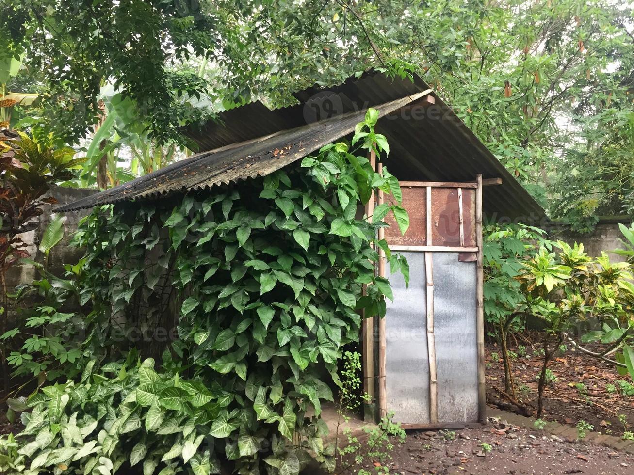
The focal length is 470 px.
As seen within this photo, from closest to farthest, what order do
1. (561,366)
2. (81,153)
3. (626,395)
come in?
(626,395), (561,366), (81,153)

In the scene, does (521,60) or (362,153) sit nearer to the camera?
(362,153)

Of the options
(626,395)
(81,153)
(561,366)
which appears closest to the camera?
(626,395)

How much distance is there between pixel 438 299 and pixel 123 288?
3099 mm

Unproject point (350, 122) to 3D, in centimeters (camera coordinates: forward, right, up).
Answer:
(369, 27, 91)

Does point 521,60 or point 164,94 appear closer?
point 164,94

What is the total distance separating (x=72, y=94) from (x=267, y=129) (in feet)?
9.58

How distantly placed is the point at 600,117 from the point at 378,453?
6439mm

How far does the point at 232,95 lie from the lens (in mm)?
6277

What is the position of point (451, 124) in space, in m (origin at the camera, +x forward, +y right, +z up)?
(4.36, 1.26, 1.06)

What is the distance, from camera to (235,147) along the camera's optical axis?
230 inches

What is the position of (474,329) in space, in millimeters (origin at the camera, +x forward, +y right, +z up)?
(4652, 1577, -919)

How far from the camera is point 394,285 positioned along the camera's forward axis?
4.50 metres

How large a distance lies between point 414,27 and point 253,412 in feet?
18.1

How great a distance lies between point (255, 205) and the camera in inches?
138

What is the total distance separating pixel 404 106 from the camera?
160 inches

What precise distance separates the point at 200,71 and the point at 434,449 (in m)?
8.71

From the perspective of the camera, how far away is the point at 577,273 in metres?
4.78

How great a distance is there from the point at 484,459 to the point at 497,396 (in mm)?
1697

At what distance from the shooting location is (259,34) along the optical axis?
5879 mm

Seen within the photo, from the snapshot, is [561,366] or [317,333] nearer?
[317,333]

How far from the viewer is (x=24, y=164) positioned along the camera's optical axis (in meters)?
5.13

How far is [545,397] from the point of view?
5586 mm
